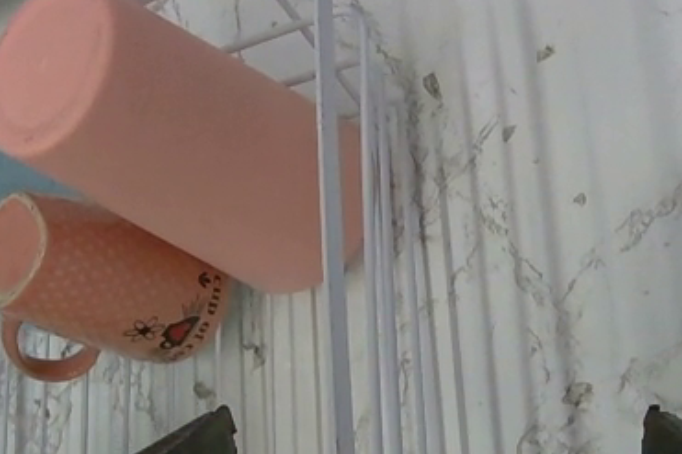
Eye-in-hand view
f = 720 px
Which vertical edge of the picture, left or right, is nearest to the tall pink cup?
Left.
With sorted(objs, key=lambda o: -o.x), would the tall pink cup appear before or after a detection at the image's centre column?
After.
